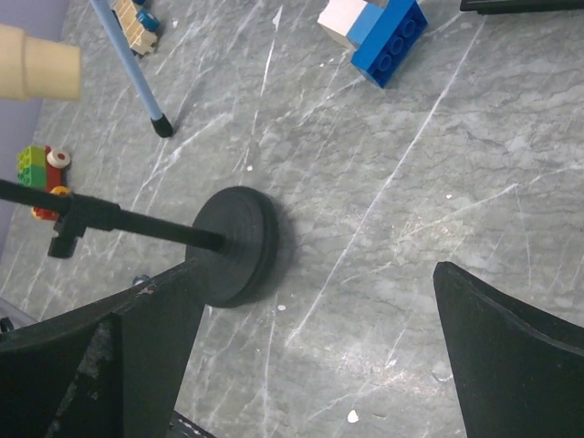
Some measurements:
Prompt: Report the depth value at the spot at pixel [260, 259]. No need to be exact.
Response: approximately 35 cm

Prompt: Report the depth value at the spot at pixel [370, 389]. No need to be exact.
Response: approximately 29 cm

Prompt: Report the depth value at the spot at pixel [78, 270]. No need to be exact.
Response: approximately 56 cm

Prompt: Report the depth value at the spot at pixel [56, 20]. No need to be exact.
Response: approximately 75 cm

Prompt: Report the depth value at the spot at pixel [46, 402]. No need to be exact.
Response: approximately 7 cm

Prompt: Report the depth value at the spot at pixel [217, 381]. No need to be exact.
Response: approximately 38 cm

